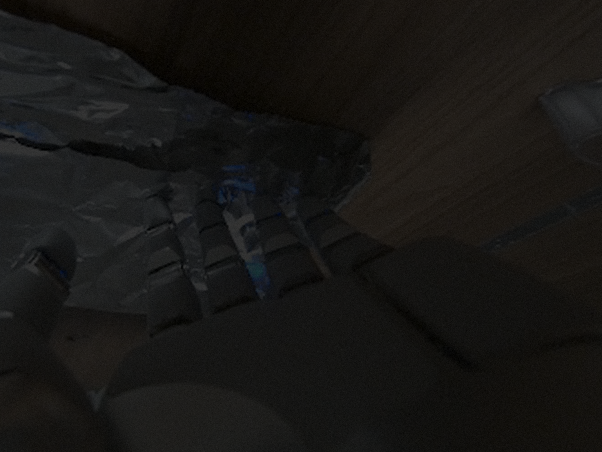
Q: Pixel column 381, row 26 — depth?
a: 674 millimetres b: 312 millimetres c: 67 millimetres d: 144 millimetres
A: d: 144 millimetres
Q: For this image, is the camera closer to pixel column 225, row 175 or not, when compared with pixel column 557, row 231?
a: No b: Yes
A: b: Yes
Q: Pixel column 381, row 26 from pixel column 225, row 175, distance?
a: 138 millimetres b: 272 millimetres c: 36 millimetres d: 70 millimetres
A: d: 70 millimetres
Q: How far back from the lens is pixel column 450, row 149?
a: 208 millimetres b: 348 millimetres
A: a: 208 millimetres
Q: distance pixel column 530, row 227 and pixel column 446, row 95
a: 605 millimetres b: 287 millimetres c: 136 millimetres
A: c: 136 millimetres
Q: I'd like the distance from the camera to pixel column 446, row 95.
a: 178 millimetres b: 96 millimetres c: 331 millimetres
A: a: 178 millimetres
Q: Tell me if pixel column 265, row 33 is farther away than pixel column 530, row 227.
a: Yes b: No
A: b: No
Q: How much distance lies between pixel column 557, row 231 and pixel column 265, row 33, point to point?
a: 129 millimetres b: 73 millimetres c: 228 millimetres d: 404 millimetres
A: c: 228 millimetres
